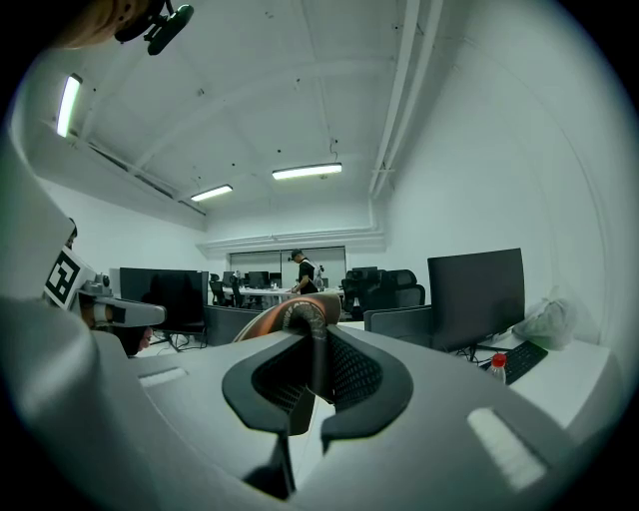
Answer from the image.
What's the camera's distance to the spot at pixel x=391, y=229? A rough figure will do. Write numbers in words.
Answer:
Three hundred eight centimetres
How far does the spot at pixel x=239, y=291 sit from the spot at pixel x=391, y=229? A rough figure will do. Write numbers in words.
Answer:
Three hundred sixty-seven centimetres
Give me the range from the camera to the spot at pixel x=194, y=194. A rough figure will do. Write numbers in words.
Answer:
Three hundred twenty-four centimetres
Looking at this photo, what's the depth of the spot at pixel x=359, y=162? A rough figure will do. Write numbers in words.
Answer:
Two hundred sixty-eight centimetres
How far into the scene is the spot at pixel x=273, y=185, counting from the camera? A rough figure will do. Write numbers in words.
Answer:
Three hundred thirty-eight centimetres
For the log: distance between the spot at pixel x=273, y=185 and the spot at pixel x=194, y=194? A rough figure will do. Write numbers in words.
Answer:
Two hundred thirty-two centimetres
